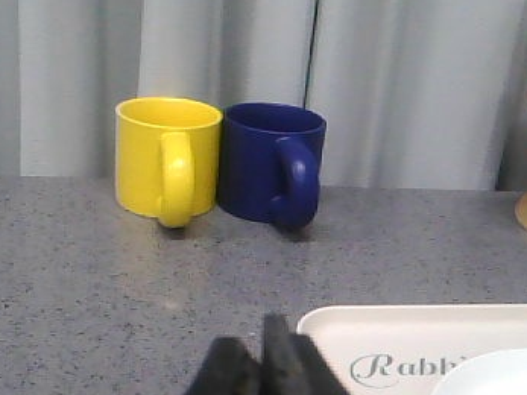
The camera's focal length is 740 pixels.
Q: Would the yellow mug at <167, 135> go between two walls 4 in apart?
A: Yes
